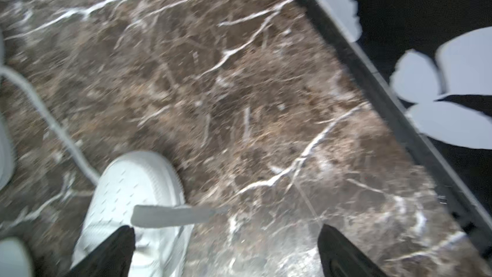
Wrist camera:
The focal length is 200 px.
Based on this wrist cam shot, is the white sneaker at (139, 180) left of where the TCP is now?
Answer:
Yep.
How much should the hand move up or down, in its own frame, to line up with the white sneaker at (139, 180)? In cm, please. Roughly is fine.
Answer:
Down by 5 cm.
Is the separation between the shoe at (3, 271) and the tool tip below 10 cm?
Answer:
Nope.
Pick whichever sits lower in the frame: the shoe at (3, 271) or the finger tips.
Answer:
The shoe at (3, 271).
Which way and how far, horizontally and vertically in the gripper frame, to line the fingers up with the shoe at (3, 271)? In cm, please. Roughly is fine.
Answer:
Left by 26 cm, down by 16 cm.
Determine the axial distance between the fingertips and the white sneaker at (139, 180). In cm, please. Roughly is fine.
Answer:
9 cm.
